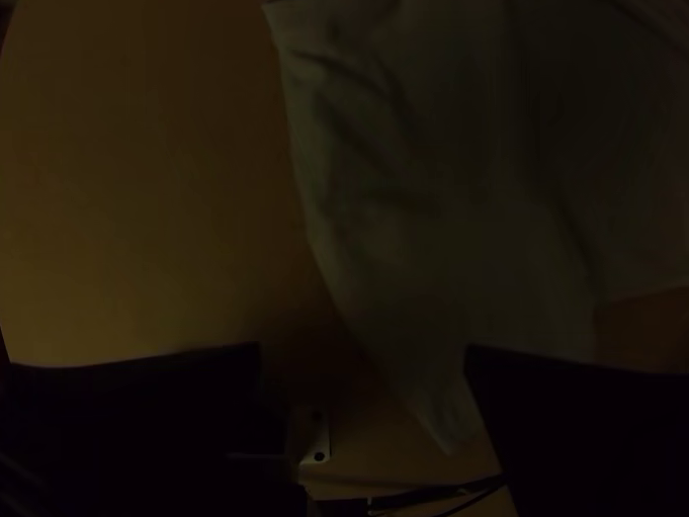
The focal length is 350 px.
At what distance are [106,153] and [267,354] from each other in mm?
177

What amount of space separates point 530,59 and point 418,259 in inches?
6.67

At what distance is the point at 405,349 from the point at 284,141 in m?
0.155

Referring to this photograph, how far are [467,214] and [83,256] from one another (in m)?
0.268

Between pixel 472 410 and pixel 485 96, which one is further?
pixel 472 410

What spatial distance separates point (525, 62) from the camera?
195 mm

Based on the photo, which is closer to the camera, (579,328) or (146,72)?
(146,72)

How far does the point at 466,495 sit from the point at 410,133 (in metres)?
0.320

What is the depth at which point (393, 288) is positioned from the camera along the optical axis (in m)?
0.218

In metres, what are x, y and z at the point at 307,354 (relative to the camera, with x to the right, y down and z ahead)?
(-0.025, 0.063, 0.224)

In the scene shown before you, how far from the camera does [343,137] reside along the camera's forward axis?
197mm

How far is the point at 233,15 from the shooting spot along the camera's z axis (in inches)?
7.04

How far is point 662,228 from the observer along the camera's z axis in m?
0.229

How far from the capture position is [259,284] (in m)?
0.214

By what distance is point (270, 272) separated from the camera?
21.3cm

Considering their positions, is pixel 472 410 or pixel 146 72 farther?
pixel 472 410

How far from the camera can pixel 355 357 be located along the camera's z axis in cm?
22.7

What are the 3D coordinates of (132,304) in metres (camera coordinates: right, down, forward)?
(-0.147, 0.031, 0.209)

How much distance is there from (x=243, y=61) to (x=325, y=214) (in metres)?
0.112

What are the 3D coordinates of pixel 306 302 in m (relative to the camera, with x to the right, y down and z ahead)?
(-0.024, 0.027, 0.218)

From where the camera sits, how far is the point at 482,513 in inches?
10.75
